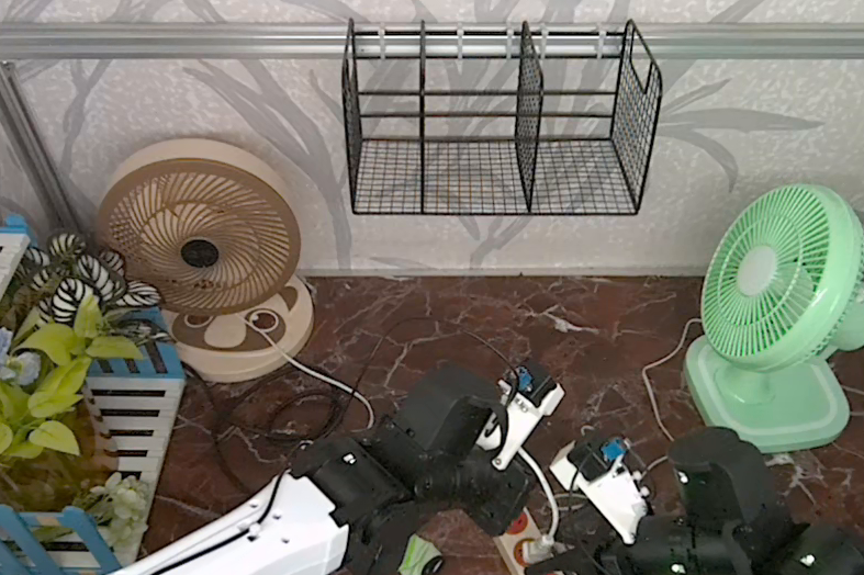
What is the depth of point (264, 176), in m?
0.935
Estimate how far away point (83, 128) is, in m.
1.075
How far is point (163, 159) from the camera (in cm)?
90.7
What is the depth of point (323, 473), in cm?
56.7
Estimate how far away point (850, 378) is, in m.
1.106
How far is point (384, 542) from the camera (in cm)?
58.1
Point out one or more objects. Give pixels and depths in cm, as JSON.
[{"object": "green potted plant", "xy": [17, 389], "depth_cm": 81.4}, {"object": "beige desk fan", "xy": [208, 232], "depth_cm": 93.8}]
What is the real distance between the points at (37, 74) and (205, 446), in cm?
51.0
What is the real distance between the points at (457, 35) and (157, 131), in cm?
42.9
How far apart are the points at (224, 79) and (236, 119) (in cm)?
6.2
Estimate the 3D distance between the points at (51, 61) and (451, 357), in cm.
63.5
